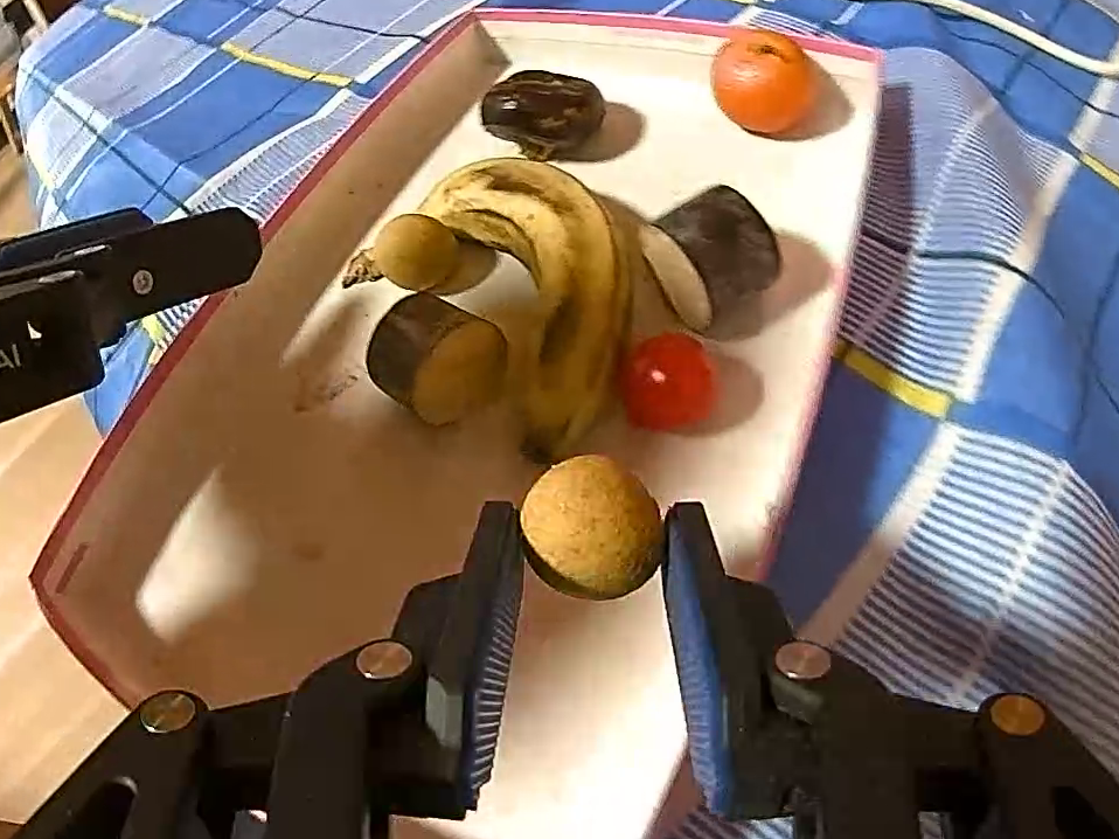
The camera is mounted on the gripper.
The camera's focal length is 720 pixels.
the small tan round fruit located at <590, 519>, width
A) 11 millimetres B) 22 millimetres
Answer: B) 22 millimetres
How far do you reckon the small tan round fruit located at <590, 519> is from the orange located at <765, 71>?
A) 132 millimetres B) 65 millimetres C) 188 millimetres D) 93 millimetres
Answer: C) 188 millimetres
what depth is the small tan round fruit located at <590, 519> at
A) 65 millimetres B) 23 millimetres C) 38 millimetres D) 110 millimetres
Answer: D) 110 millimetres
